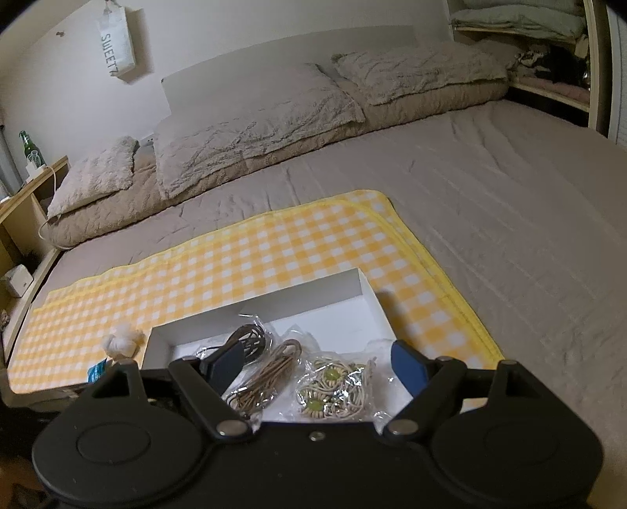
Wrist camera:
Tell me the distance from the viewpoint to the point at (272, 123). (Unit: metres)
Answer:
0.813 metres
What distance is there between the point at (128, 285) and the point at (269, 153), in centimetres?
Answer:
54.6 centimetres
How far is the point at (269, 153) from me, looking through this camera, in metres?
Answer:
0.822 metres
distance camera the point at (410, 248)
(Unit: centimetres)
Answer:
44.5 centimetres
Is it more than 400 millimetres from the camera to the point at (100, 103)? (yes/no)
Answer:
yes
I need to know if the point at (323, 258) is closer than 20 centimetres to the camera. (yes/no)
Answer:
no
